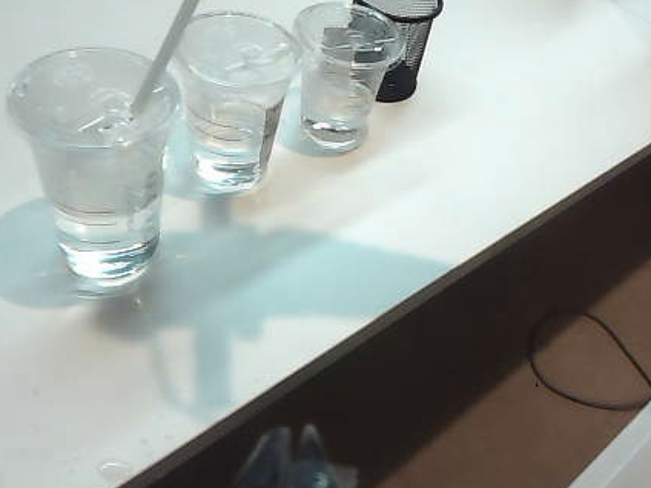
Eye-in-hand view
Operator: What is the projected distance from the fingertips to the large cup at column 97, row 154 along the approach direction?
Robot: 28.3 cm.
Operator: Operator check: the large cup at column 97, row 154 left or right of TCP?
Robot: Left.
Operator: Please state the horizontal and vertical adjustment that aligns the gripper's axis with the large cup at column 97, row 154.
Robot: Left 14.1 cm; down 9.8 cm.
